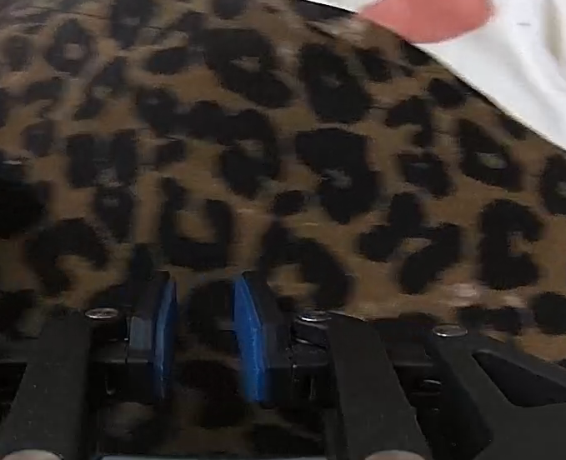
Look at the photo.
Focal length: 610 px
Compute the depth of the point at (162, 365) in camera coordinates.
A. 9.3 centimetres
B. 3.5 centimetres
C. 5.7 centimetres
A. 9.3 centimetres
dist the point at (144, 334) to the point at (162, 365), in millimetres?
7 millimetres
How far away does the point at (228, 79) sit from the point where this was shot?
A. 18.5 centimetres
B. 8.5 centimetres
A. 18.5 centimetres
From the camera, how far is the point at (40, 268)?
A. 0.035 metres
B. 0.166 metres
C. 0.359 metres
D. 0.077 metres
B. 0.166 metres
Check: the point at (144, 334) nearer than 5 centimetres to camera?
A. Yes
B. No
B. No
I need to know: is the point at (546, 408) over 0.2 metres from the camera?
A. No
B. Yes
A. No
